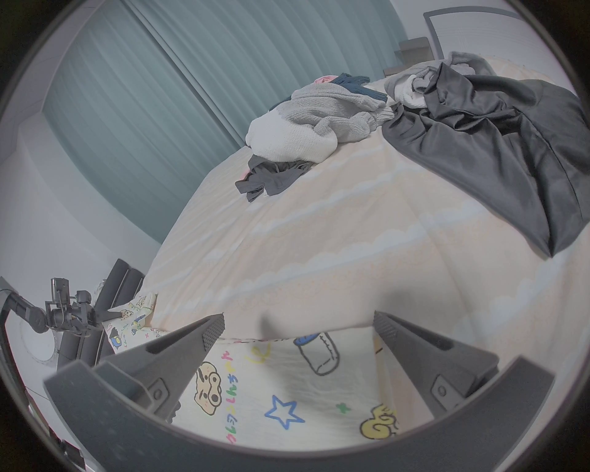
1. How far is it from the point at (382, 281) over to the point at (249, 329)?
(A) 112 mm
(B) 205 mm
A
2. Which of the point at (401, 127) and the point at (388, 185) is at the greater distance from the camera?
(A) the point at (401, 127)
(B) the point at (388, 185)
A
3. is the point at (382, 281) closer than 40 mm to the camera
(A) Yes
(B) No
B
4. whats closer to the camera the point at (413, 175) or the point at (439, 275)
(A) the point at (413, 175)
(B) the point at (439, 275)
B
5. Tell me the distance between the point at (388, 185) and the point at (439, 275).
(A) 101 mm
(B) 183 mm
A
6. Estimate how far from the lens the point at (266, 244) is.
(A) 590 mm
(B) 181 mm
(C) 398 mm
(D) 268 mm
B
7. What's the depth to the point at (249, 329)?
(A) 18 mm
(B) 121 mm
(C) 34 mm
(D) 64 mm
B
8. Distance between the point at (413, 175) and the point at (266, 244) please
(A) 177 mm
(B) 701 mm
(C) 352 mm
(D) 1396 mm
A
